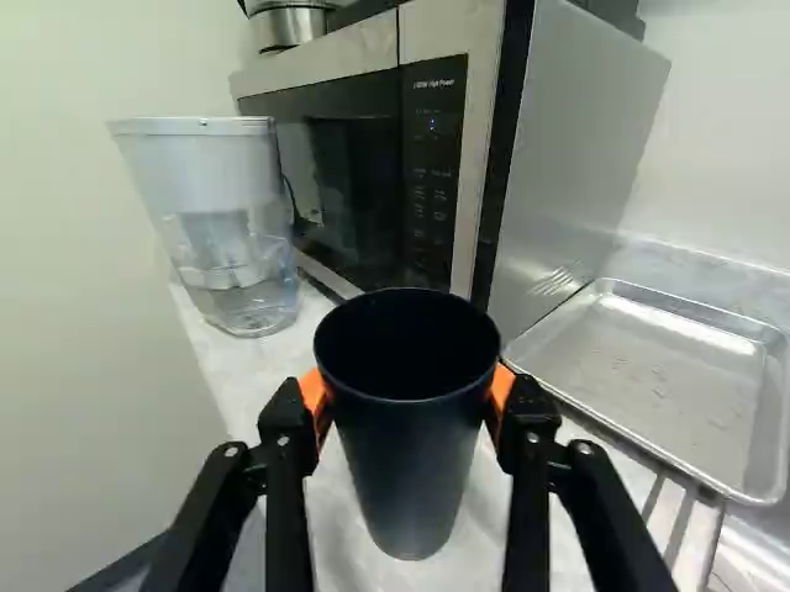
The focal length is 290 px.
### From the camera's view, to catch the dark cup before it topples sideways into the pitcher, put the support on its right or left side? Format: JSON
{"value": "left"}

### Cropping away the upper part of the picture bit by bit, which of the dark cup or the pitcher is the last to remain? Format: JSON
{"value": "the dark cup"}

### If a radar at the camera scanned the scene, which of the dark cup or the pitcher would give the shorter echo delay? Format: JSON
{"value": "the dark cup"}

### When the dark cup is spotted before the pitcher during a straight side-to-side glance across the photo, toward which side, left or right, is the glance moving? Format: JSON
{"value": "left"}

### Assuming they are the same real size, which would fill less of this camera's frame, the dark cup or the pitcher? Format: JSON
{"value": "the pitcher"}

